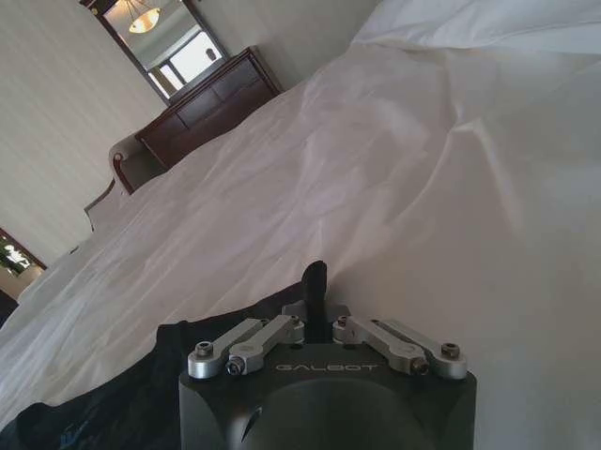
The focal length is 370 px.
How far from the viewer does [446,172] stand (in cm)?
24.3

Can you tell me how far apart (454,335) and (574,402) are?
0.156 feet

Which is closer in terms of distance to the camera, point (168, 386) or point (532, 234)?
point (532, 234)

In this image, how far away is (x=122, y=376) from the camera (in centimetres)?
31.7

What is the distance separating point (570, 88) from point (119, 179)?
2.959 metres

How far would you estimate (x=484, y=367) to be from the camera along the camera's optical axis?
0.144 meters

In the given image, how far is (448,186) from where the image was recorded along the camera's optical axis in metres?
0.231

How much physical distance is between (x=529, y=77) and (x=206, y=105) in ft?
8.993

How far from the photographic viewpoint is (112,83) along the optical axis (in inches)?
123.72

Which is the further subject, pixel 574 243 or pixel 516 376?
pixel 574 243

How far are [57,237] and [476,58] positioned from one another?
431.8 cm

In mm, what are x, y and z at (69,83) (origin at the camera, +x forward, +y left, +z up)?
(3136, 1952, 1247)

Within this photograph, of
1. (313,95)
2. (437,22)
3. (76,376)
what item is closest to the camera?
(76,376)

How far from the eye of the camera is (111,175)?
3.497 meters

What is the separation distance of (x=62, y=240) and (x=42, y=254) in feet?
1.019

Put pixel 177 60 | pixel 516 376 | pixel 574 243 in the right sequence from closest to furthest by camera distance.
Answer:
pixel 516 376
pixel 574 243
pixel 177 60

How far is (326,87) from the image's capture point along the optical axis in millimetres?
733

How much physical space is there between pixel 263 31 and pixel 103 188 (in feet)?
6.915

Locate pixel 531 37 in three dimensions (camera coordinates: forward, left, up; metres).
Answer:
(0.339, -0.219, 0.177)

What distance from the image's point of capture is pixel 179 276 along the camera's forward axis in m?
0.439

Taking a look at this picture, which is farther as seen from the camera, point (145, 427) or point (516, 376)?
point (145, 427)

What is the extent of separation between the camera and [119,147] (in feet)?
8.964

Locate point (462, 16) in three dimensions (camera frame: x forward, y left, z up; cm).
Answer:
(47.6, -21.7, 27.8)
